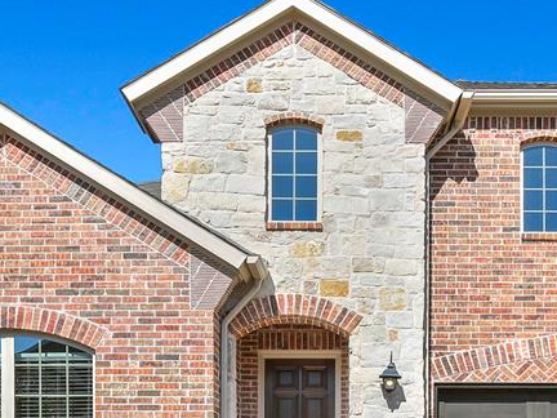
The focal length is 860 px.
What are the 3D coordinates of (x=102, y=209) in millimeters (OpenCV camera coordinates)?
(-1943, 24, 9929)

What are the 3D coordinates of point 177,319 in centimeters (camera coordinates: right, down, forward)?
(-111, 122, 963)

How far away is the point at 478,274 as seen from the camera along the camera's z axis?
428 inches

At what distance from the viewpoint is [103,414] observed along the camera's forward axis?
9514 mm

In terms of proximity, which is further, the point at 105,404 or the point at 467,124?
the point at 467,124

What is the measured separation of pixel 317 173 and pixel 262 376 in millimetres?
2772

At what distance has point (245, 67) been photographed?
11146 millimetres

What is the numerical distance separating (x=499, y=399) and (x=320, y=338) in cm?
247

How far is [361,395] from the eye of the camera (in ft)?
33.5

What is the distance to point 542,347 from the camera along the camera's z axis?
34.9 feet

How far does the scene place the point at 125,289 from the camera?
32.0ft

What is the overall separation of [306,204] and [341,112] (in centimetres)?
121

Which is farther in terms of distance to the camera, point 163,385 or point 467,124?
point 467,124

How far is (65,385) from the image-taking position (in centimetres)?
976

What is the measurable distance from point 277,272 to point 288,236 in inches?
18.2

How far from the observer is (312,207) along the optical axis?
10792 millimetres

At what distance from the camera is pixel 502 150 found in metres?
11.2

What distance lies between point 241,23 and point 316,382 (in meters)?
4.67

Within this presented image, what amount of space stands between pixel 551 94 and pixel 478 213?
174 cm

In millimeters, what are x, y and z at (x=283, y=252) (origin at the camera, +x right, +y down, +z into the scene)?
(61, 530, 10589)
